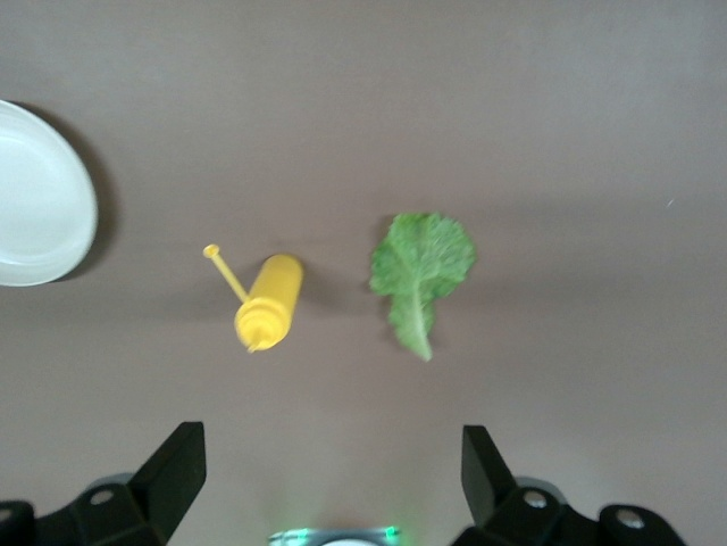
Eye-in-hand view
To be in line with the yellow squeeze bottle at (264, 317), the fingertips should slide 0.075m to the left.
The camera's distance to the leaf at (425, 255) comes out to 0.502m.
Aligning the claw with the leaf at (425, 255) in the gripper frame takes 0.081m to the right and 0.042m up.
